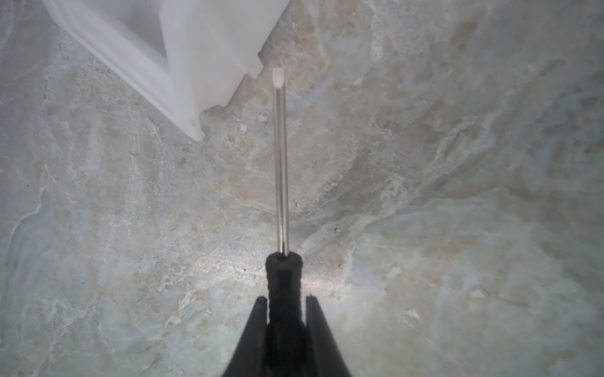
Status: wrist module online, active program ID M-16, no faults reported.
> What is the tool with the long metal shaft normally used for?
It is normally used for turning screws.
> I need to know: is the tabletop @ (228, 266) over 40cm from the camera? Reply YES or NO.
NO.
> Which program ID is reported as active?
The active program ID is M-16.
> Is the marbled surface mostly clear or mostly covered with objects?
Mostly clear
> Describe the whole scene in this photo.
A screwdriver with a black handle and a thin metal shaft points up the image above a marbled grey and beige stone-look surface. Two dark gripper fingers are visible at the bottom edge, on either side of the handle. Part of a white, plastic-looking object sits at the top left.
